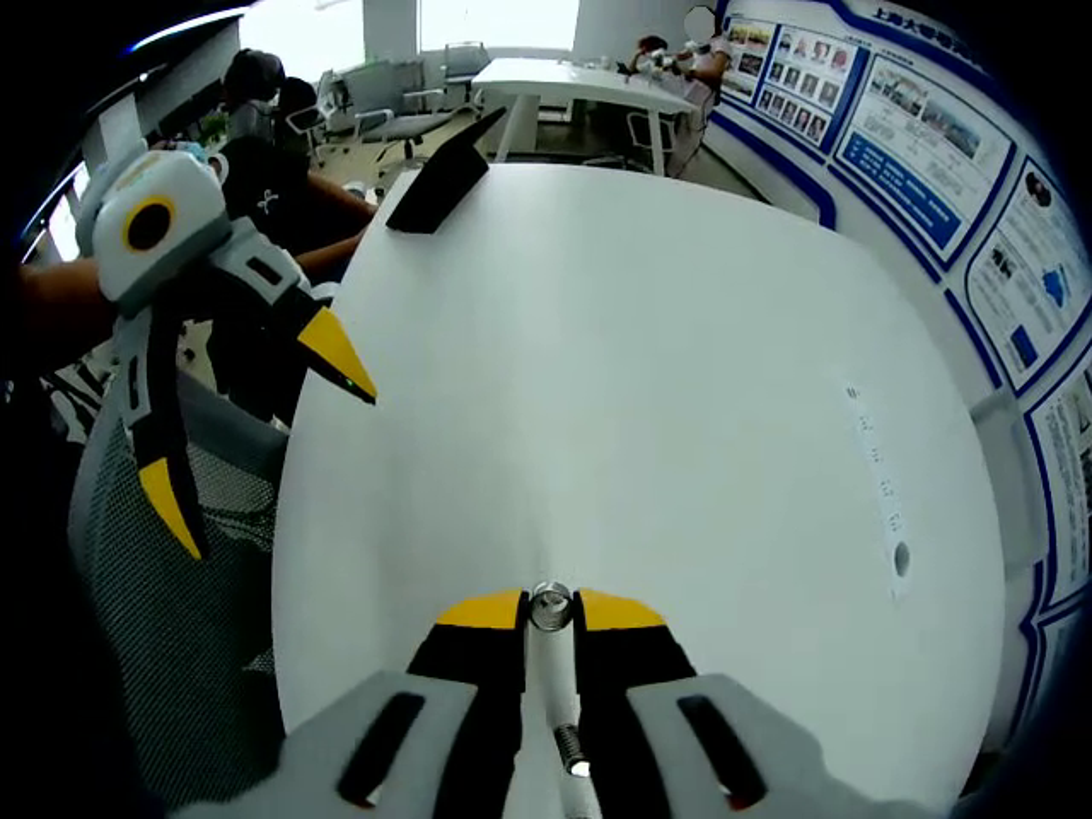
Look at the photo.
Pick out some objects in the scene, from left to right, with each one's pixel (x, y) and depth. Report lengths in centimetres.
black plastic object: [453, 171]; 41.2 cm
black mesh chair: [627, 132]; 163.5 cm
white table: [719, 412]; 29.5 cm

